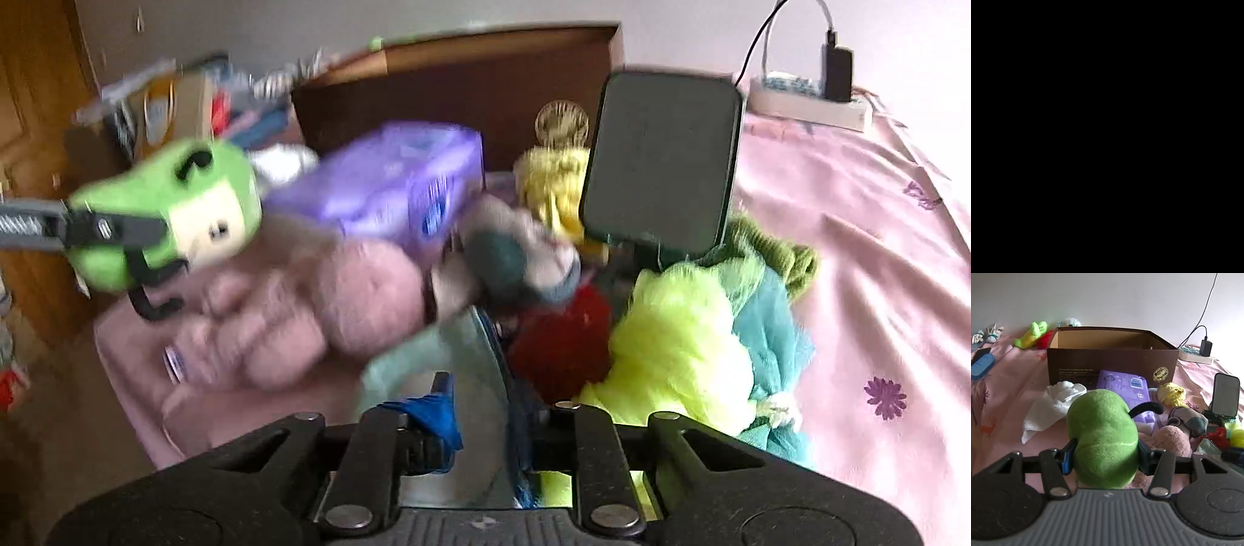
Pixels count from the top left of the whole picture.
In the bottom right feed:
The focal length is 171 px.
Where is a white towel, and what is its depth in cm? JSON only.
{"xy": [1051, 406], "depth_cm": 26.6}
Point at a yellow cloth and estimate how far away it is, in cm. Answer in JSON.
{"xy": [1171, 394], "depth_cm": 35.9}
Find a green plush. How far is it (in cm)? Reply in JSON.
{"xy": [1102, 431], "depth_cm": 11.3}
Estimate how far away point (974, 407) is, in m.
0.401
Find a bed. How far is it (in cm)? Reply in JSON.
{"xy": [996, 408], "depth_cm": 37.4}
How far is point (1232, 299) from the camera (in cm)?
65.7
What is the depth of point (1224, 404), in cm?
28.3
